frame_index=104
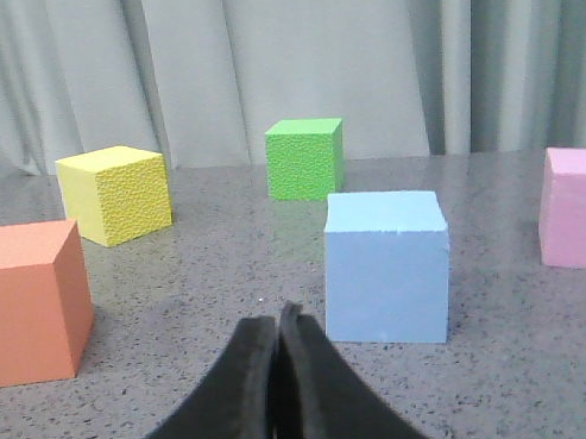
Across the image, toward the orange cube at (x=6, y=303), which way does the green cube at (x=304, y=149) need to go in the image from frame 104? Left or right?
left

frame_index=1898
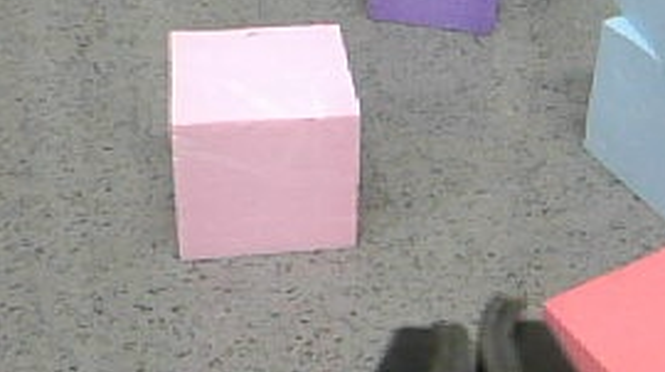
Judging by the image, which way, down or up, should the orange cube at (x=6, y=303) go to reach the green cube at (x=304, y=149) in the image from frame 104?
up

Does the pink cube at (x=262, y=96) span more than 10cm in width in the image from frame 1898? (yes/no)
no

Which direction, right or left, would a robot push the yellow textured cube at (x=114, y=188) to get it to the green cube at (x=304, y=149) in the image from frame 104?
right

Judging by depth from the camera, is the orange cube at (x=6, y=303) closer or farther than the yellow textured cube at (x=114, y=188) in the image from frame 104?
closer

